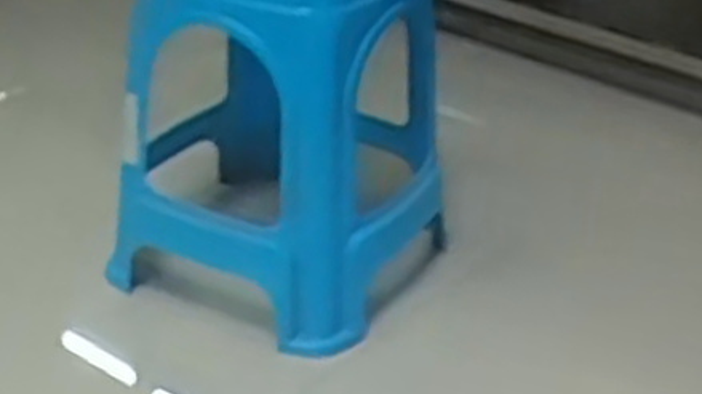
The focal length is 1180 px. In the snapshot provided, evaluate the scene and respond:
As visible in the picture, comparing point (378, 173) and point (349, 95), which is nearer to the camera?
point (349, 95)

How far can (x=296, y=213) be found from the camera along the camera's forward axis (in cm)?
134.5

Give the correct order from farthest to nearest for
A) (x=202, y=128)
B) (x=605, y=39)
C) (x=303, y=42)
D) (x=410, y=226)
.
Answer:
1. (x=605, y=39)
2. (x=202, y=128)
3. (x=410, y=226)
4. (x=303, y=42)

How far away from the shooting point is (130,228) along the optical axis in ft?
4.632

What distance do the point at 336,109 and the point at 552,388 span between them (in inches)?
35.44

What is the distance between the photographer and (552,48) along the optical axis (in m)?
1.973

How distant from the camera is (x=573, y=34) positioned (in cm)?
192.1

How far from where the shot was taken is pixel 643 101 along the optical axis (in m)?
1.990

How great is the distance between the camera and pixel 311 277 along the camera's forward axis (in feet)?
4.475

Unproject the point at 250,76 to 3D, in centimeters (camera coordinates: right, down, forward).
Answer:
(-12.6, -15.1, 148.9)

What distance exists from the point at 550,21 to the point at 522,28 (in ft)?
0.235

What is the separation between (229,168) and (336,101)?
381 millimetres

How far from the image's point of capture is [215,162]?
1643 millimetres

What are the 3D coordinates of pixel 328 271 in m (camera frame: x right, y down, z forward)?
(-0.025, 0.086, 1.380)

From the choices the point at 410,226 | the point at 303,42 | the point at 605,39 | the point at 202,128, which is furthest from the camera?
the point at 605,39

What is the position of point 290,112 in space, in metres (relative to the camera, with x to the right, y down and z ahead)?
(-0.066, -0.092, 1.300)

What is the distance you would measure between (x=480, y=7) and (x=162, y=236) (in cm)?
85.7

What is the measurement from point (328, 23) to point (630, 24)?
1.518m

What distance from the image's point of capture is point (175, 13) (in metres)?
1.298

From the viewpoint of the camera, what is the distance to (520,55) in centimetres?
207.9

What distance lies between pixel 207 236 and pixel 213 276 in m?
0.061

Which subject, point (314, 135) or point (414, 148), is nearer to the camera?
point (314, 135)
